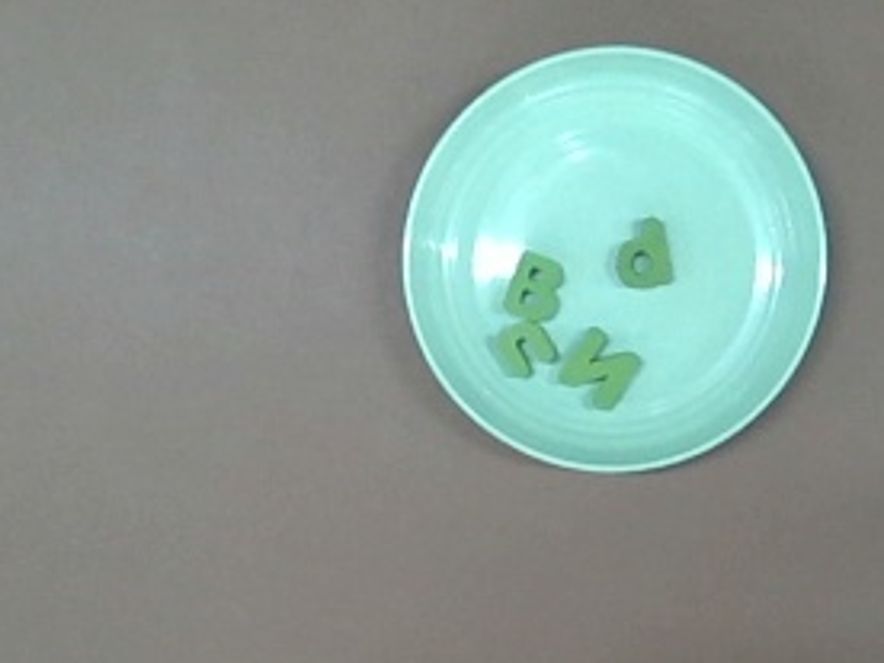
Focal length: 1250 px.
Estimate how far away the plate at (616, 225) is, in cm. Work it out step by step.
Physical size ~ 19.8 cm
Edge pixels: (614, 49), (614, 469)
Apparent size = 469 - 49 = 420 px
Depth = focal length * physical size / apparent size = 1250 * 19.8 / 420 = 58.9 cm
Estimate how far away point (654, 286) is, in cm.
60.6
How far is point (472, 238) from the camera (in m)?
0.606
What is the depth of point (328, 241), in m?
0.615
